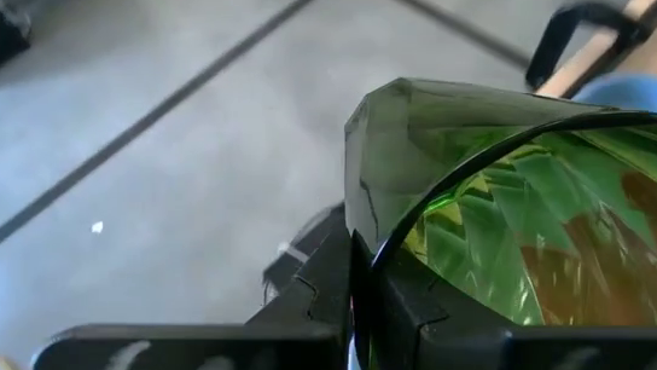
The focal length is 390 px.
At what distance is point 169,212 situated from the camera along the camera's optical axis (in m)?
1.442

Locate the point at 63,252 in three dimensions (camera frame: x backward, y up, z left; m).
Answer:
(-1.445, -0.252, 0.996)

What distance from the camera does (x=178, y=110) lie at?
5.411 feet

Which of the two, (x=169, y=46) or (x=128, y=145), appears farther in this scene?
(x=169, y=46)

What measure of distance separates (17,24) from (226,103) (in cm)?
146.2

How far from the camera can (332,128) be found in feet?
4.856

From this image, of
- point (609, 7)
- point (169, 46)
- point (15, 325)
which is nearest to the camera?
point (609, 7)

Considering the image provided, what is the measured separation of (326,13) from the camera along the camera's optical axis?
1.749 m

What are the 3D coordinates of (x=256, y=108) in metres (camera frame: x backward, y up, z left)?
(-1.580, 0.312, 0.293)

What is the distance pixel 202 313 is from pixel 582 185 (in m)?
1.311

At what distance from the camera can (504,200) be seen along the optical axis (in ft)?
0.424

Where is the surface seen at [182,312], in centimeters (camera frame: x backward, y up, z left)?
(-127.5, -41.7, 47.7)

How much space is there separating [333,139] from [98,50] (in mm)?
1353

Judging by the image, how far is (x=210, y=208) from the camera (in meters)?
1.421

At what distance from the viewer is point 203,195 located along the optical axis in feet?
4.760

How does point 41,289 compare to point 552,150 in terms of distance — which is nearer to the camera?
point 552,150

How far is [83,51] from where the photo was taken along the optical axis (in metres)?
1.925

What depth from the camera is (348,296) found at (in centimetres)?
6.9

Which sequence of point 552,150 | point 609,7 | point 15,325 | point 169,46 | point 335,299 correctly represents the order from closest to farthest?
point 335,299, point 552,150, point 609,7, point 15,325, point 169,46

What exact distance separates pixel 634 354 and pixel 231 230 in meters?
1.394

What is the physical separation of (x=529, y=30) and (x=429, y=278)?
1.756 meters

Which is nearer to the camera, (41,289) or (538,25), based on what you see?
(41,289)

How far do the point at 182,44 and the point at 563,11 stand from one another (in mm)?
1730
